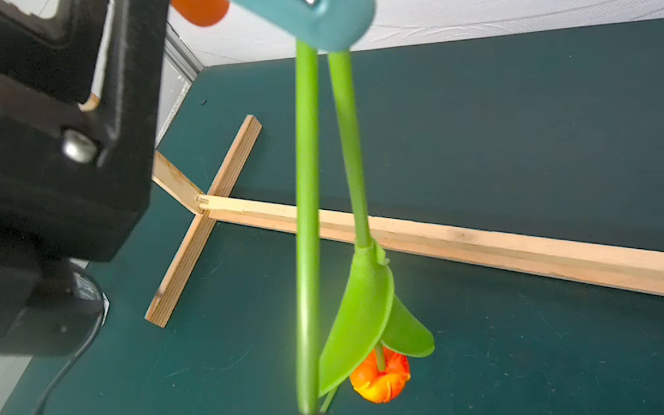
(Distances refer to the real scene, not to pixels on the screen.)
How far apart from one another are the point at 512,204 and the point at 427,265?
8.7cm

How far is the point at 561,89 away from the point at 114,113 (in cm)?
44.2

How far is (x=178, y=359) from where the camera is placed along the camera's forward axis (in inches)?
18.15

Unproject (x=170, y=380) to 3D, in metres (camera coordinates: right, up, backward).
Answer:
(-0.170, -0.168, -0.451)

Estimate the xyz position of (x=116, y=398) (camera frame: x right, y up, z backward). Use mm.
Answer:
(-239, -196, -471)

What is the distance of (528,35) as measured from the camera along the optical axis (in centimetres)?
49.1

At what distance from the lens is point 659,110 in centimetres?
38.5

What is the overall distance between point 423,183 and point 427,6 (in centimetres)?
22.1

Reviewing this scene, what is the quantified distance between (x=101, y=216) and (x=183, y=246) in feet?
1.437

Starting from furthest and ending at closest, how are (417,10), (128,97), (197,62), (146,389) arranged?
(197,62), (417,10), (146,389), (128,97)

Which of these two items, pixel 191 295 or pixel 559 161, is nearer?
pixel 559 161

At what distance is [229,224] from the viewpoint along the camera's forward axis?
536mm

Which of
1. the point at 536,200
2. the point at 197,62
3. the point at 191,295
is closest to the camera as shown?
the point at 536,200

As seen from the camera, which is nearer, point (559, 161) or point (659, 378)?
point (659, 378)

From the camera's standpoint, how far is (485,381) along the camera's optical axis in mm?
332

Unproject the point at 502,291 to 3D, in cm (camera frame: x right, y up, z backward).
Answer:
(13.3, -6.1, -36.0)

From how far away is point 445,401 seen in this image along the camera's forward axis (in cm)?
33.5

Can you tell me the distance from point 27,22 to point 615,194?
395 millimetres

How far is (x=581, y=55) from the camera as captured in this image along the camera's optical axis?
44.6cm

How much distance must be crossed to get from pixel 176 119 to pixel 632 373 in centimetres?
67.5

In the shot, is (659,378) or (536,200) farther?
(536,200)

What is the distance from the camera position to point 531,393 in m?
0.316

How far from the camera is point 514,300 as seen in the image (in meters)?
0.352
